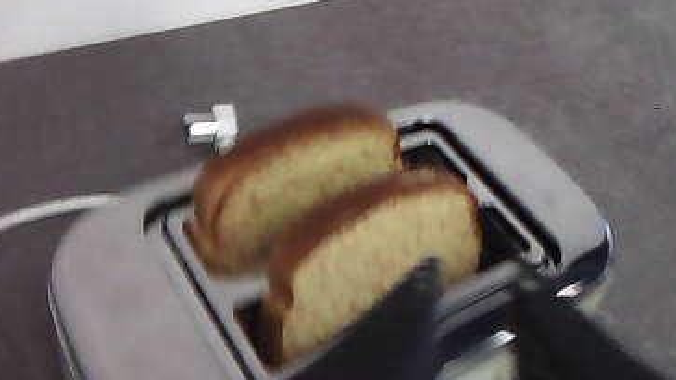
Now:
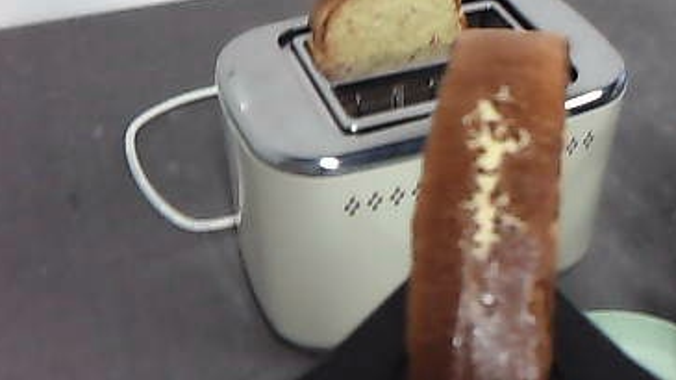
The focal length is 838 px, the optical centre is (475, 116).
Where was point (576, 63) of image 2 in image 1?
[556, 232]
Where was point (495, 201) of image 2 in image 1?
moved
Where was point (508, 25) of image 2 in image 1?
[456, 170]
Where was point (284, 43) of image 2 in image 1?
[152, 224]
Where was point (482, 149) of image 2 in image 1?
moved
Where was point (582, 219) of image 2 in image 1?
out of view
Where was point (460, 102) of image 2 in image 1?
moved
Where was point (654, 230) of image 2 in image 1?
hidden
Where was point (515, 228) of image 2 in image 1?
moved
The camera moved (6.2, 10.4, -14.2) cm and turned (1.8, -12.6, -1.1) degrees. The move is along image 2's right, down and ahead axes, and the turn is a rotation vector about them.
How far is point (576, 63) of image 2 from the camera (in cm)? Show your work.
Match in image 1: (556, 232)
Lens distortion: small
With the camera's turn undone = (556, 232) rotated by (-1.8, 12.6, 1.1) degrees = (747, 269)
Parallax in y = 269 - 63 = 206 px
Pixels from centre = 269 - 116 = 153 px
Depth = (focal length · move down - pixels from centre · move ahead) / parallax = (838 · 10.4 - 153 · (-14.2)) / 206 = (8715.2 - (-2172.6)) / 206 = 10887.8 / 206 = 52.9 cm
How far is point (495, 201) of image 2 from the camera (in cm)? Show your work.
Match in image 1: it moved, so can't triangulate
Estimated depth ≈ 8.9 cm
